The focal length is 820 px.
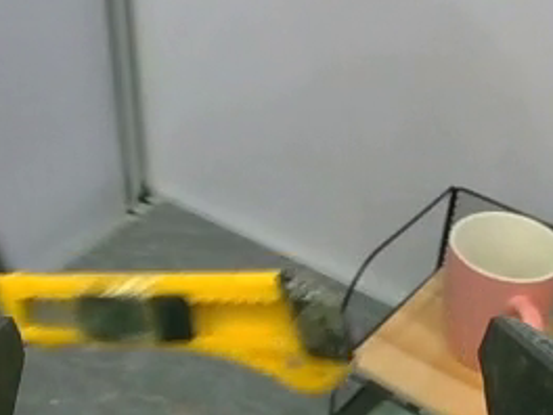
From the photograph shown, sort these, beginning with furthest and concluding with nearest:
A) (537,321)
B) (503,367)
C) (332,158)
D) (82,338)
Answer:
(332,158)
(537,321)
(82,338)
(503,367)

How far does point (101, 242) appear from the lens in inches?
40.50

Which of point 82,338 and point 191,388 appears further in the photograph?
point 191,388

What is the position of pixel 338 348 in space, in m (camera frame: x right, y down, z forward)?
(0.016, 0.037, 0.216)

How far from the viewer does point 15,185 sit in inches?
38.34

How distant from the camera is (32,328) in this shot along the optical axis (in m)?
0.257

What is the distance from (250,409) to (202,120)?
38.4 centimetres

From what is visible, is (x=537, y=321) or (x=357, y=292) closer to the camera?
(x=537, y=321)

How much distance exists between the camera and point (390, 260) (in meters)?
0.949

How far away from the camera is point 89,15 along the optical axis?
3.190 feet

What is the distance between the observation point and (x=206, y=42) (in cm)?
96.2

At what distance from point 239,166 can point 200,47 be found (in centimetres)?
15.5

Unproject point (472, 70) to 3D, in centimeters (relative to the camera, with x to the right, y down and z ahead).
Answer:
(18.4, -12.9, 77.7)

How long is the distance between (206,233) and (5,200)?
250 mm

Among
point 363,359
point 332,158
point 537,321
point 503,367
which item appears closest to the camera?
point 503,367

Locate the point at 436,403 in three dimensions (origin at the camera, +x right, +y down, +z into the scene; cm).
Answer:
(11.8, 14.5, 60.5)

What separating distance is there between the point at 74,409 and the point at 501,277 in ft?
1.494

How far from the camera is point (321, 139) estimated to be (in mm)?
925

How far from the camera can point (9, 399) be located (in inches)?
5.61

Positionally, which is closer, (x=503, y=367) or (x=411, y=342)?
(x=503, y=367)

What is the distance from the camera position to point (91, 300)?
24.3 centimetres

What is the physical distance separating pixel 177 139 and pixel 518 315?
0.613 metres

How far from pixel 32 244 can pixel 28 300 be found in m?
0.809
